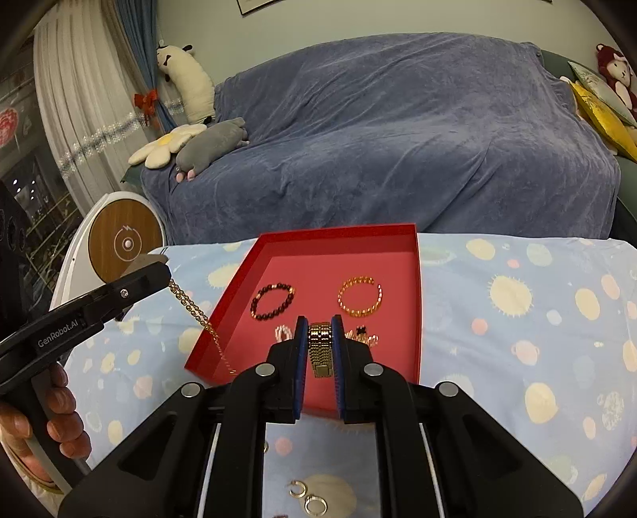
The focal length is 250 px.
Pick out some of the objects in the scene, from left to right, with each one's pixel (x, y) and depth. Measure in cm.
white flower pillow: [156, 154]; 102.3 cm
gray plush toy: [219, 139]; 107.7 cm
red box: [317, 263]; 37.1 cm
gold ring: [350, 282]; 32.2 cm

